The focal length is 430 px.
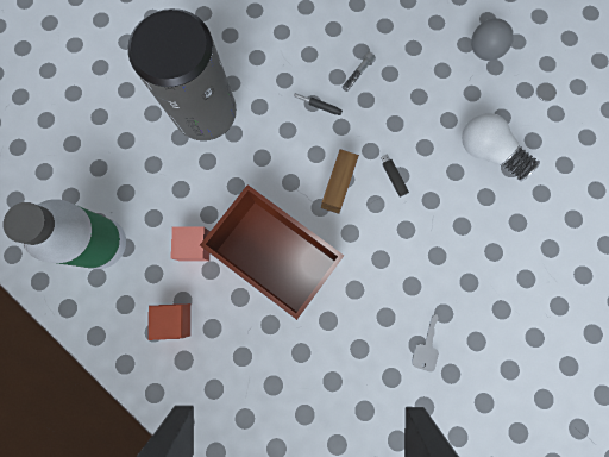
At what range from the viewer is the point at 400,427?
1.309 ft

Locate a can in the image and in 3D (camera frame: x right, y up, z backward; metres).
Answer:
(183, 72), at (-0.091, 0.118, -0.326)

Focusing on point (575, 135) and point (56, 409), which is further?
point (56, 409)

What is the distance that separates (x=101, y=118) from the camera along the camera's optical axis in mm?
450

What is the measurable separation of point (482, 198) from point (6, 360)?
2.530ft

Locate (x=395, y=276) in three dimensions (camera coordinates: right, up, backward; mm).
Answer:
(89, -47, -422)

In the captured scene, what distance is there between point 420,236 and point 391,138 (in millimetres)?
105

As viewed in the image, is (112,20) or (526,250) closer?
(526,250)

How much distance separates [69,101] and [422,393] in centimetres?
46.2

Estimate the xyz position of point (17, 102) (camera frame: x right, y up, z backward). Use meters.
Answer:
(-0.302, 0.132, -0.454)

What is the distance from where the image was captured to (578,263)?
1.387 ft

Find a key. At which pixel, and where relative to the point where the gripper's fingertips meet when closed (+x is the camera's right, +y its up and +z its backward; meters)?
(426, 350), offset (0.117, -0.043, -0.252)

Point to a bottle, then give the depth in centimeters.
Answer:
(66,233), 33.5 centimeters

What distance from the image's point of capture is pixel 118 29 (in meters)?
0.47

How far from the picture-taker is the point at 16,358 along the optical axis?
73.7 centimetres

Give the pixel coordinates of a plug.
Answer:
[394, 175]

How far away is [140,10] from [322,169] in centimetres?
26.8

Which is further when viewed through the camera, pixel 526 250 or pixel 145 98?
pixel 145 98

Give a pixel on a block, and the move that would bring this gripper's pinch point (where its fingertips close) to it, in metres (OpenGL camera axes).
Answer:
(169, 321), offset (-0.119, -0.011, -0.231)

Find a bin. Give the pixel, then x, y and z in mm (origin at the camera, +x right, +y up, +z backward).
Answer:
[271,251], at (-32, -23, -423)

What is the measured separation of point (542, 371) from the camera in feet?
1.33

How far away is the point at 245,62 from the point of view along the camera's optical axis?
0.46 metres

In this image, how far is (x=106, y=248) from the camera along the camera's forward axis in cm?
39.0
